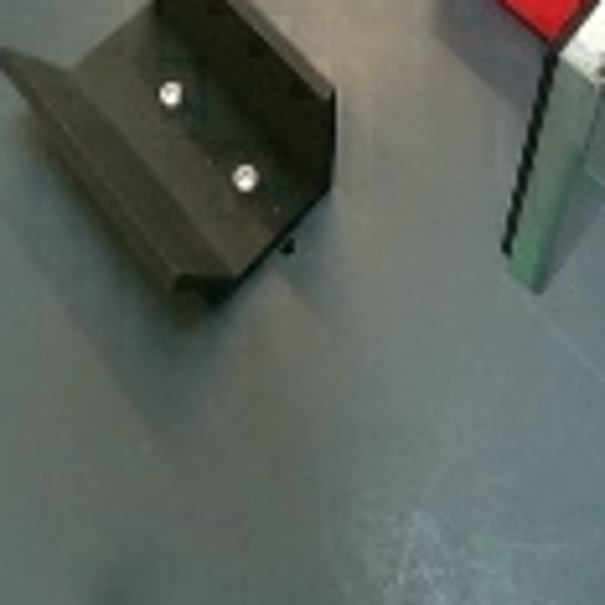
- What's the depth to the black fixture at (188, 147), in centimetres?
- 35.8 cm.
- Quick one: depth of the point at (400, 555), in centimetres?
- 29.6 cm.
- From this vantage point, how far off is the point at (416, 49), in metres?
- 0.388 m.
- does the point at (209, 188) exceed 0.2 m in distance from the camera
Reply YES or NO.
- YES.
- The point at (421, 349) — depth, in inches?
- 12.9 in.
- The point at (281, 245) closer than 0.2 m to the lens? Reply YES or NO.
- NO.
